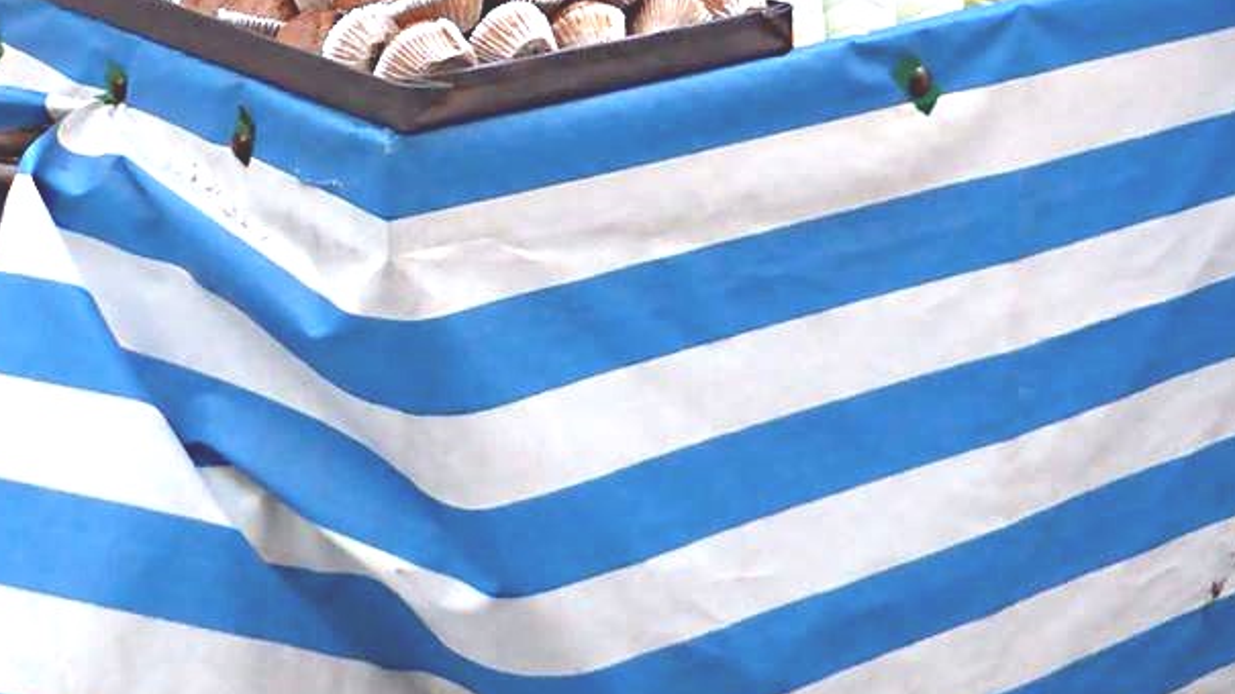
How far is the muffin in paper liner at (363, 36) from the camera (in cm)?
240.8
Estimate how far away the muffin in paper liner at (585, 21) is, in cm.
251.8
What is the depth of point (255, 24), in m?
2.60
